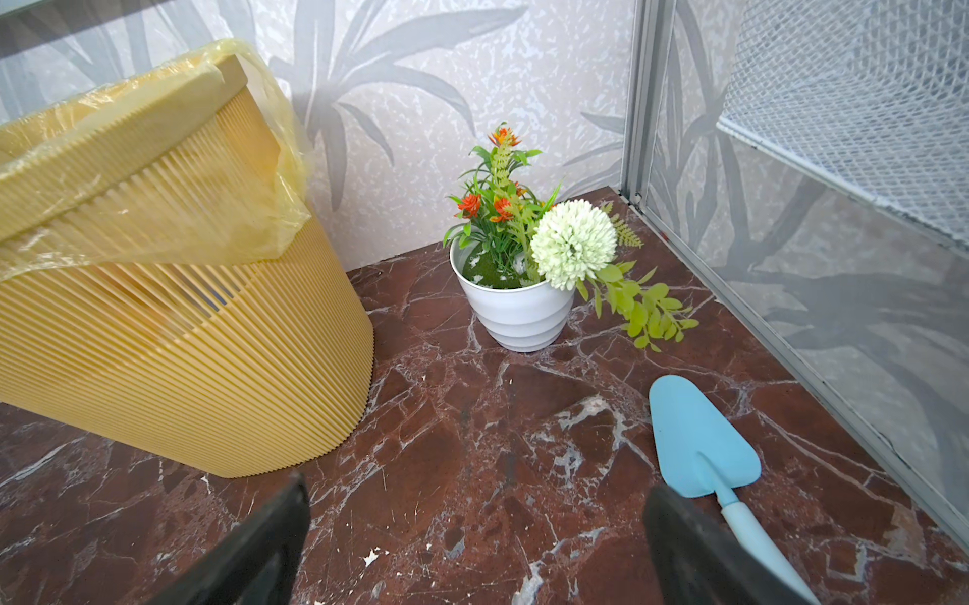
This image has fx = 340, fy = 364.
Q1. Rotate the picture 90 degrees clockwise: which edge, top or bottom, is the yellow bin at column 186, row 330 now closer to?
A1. top

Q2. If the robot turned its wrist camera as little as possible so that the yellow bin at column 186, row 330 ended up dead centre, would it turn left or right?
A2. left

